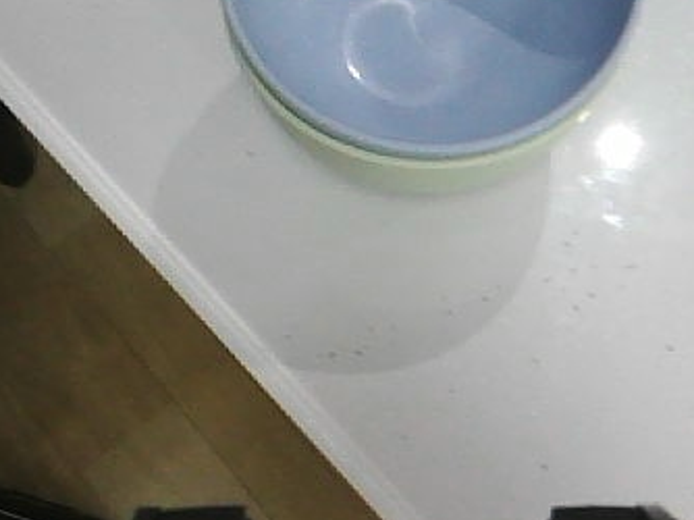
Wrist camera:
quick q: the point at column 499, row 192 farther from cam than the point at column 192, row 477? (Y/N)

N

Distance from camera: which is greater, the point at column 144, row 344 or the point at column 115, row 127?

The point at column 144, row 344

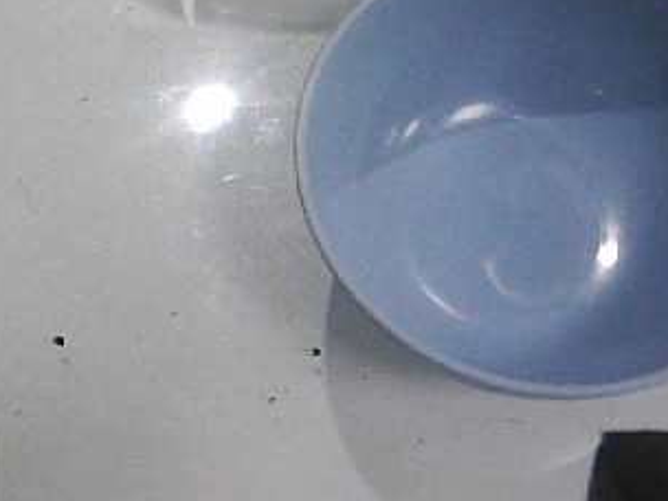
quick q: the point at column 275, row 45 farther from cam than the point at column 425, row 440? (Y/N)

Y

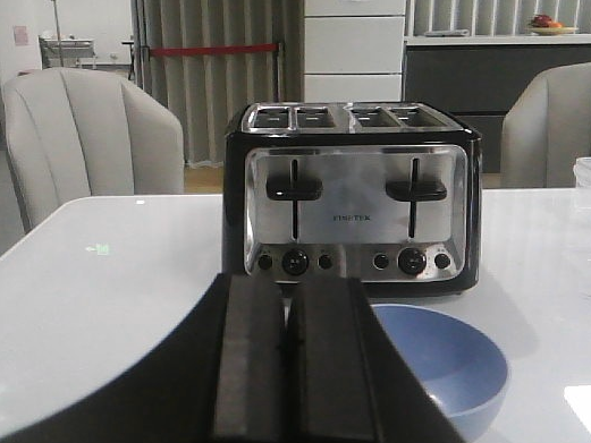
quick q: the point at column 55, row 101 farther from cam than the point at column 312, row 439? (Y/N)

Y

